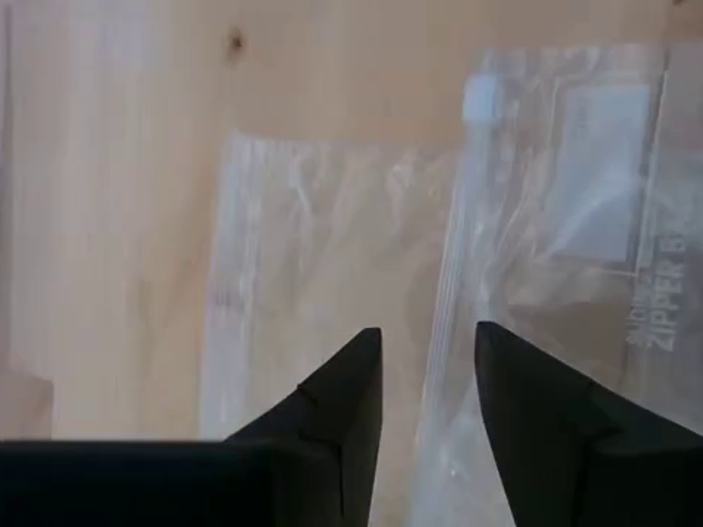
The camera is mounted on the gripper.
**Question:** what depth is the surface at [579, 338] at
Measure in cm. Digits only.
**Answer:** 12.2

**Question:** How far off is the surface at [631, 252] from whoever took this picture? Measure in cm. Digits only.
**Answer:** 11.7

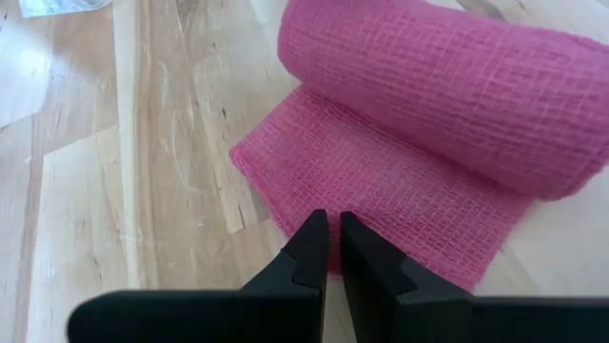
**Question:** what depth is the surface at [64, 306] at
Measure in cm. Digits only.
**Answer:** 11.0

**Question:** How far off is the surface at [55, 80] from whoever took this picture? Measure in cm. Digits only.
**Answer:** 15.5

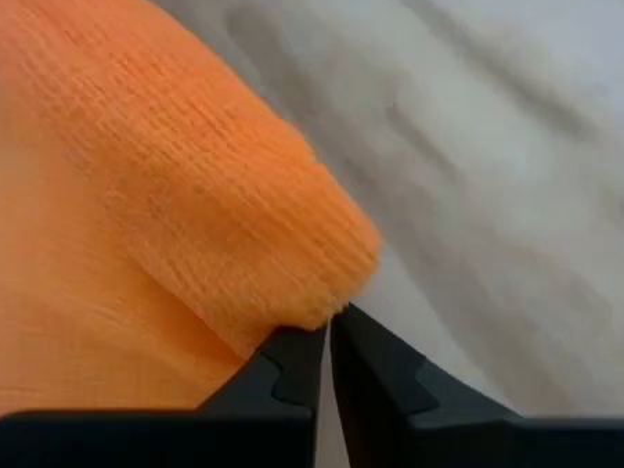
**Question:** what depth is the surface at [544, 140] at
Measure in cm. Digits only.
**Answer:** 14.7

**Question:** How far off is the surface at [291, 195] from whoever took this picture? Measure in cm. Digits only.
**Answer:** 9.8

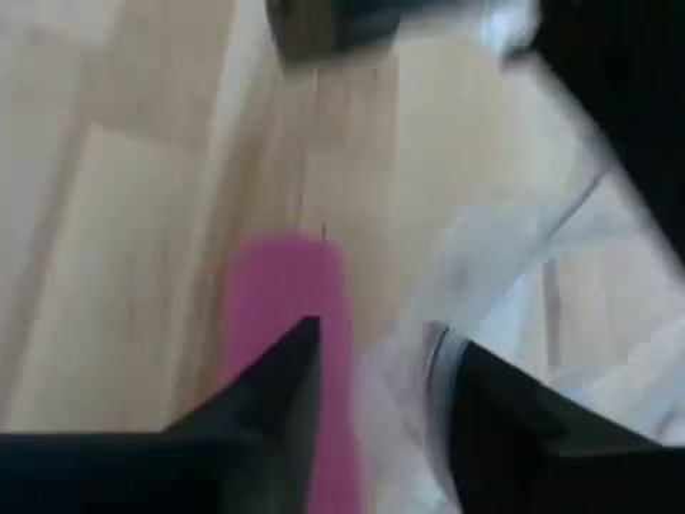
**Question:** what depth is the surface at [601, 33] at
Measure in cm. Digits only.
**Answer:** 9.6

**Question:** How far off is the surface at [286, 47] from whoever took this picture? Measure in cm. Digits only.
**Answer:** 8.9

